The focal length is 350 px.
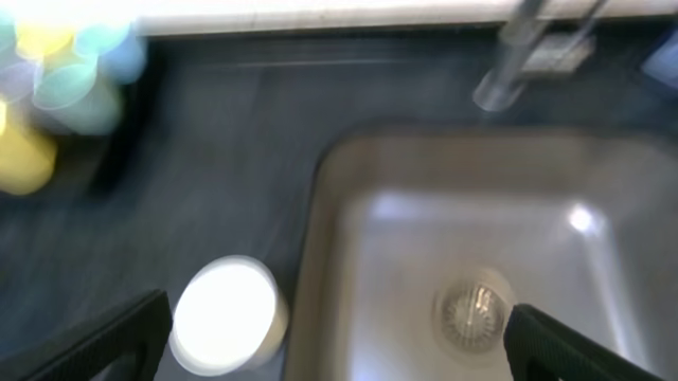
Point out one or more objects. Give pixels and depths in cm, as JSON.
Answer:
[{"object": "white cup", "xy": [229, 315], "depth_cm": 26.4}]

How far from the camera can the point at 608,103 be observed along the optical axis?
1.356 ft

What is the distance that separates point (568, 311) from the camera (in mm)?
413

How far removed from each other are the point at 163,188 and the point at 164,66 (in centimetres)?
21.7

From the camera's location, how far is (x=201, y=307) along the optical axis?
0.27m

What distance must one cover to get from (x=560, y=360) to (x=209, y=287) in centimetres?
25.3

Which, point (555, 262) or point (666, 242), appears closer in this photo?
point (666, 242)

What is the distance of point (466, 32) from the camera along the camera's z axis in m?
0.44

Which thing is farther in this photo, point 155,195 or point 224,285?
point 155,195

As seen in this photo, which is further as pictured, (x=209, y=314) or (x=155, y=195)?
(x=155, y=195)

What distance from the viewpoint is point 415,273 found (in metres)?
0.45

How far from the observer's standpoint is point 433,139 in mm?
410

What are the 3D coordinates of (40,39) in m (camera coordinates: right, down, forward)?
(-0.397, -0.207, 0.461)

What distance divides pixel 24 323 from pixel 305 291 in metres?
0.29

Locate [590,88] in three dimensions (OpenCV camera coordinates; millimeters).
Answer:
(314, -131, 427)

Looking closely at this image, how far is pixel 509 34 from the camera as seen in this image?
0.35m

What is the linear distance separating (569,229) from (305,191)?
0.34 m

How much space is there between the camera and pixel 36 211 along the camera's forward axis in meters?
0.43
